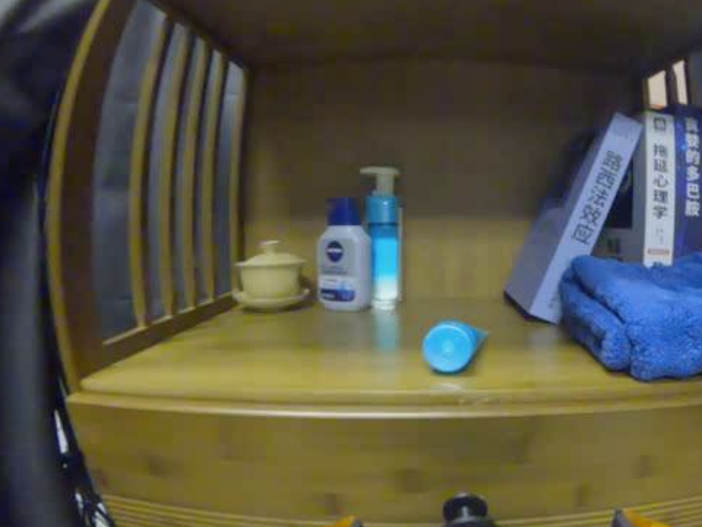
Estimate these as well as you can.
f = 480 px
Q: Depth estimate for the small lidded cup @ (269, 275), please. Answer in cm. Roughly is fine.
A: It's about 53 cm away.
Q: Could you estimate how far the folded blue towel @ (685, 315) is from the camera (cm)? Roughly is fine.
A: Maybe 24 cm.
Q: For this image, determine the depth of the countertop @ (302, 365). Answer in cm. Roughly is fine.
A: 32 cm from the camera.
